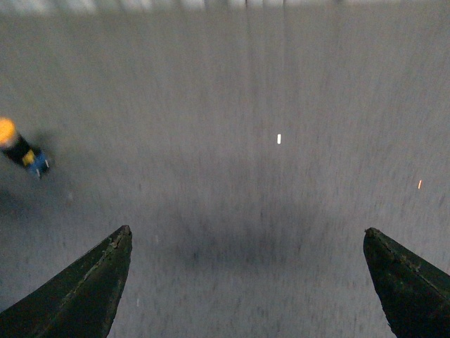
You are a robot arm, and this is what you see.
[INFO] jaw tips to the yellow button at column 7, row 124 forward along the approach axis: 8.8 in.
[INFO] hand lateral shift for the yellow button at column 7, row 124: Left 10.1 in.
